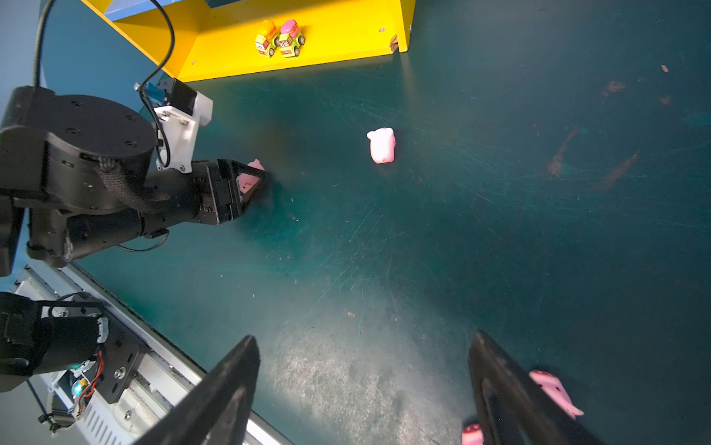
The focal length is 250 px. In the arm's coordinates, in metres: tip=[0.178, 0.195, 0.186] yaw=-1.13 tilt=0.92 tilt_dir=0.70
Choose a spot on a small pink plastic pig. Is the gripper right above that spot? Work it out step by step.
Small pink plastic pig: pixel (381, 138)
Going straight down, the gripper lands at: (411, 331)
Error right in the image ~ -0.013 m
Error up in the image ~ 0.200 m
Image right, in the arm's axes = (cos(yaw), sin(yaw)) = (cos(-1.13), sin(-1.13)) = (0.427, -0.904)
Image up, in the arm's axes = (-sin(yaw), cos(yaw)) = (0.904, 0.427)
Move = error right * image right + error up * image up = -0.013 * (0.427, -0.904) + 0.200 * (0.904, 0.427) = (0.175, 0.097) m
Target = tip + move = (0.178, 0.195) + (0.175, 0.097) = (0.353, 0.292) m
Length of the move = sqrt(0.175**2 + 0.097**2) = 0.200 m
Lined up (within 0.02 m)? 0.200 >= 0.02, so no
